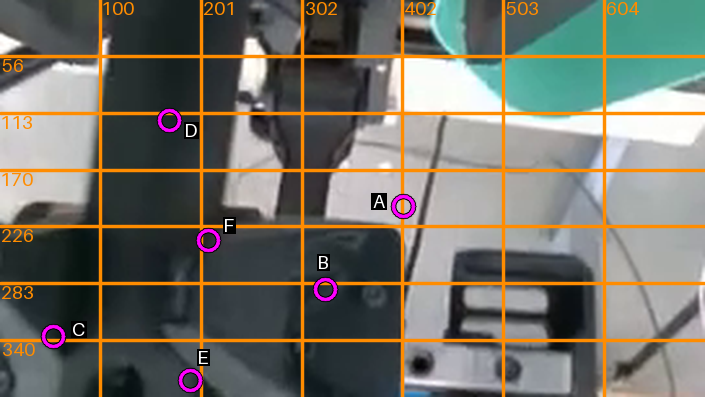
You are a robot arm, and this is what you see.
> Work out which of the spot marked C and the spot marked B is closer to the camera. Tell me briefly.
Going with the spot marked C.
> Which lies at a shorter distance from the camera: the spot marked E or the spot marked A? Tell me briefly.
Should be the spot marked E.
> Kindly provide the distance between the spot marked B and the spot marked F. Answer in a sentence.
The distance is about 49mm.
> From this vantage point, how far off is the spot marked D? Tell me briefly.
146mm or so.
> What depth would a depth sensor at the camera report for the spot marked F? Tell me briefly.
142mm, roughly.
